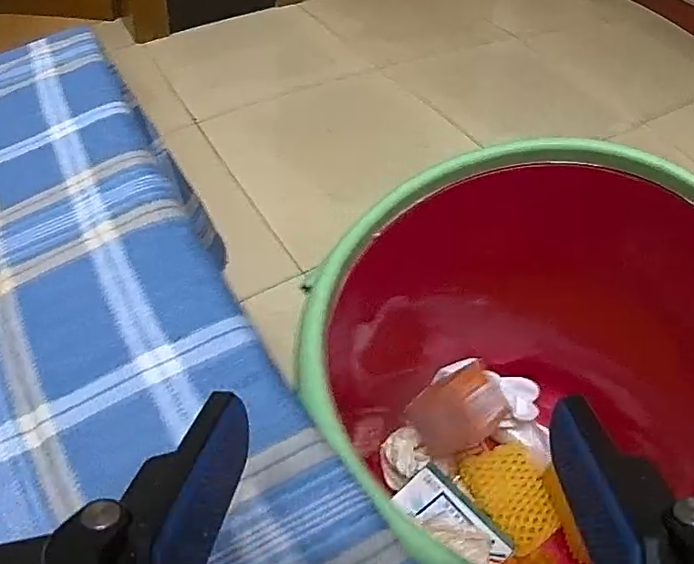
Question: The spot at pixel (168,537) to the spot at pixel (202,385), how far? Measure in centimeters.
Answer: 9.8 centimeters

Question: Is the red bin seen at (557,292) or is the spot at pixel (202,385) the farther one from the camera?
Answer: the red bin seen at (557,292)

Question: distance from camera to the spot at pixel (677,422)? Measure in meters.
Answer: 0.304 meters

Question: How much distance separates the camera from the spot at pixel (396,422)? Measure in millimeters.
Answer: 403 millimeters

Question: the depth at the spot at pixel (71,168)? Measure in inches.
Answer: 9.2 inches

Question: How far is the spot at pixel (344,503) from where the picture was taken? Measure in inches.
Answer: 5.9 inches

